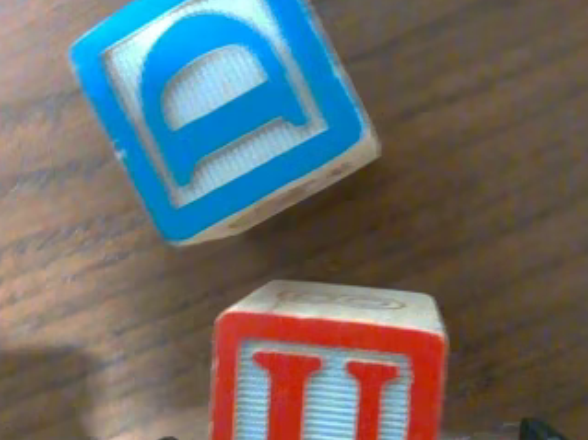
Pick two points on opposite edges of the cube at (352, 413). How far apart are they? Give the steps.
Real size ≈ 2.8 cm
Edges: (212, 399), (437, 423)
Size in the image = √((437 − 212)² + (423 − 399)²) = 226 px
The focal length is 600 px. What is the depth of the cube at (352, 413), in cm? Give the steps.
Depth = focal length × real size ÷ size in the image = 600 × 2.8 ÷ 226 = 7.4 cm
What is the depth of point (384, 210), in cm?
10.5
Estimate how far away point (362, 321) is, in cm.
7.4
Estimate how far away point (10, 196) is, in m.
0.11
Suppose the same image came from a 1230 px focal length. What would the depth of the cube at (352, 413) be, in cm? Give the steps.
Depth = focal length × real size ÷ size in the image = 1230 × 2.8 ÷ 226 = 15.2 cm
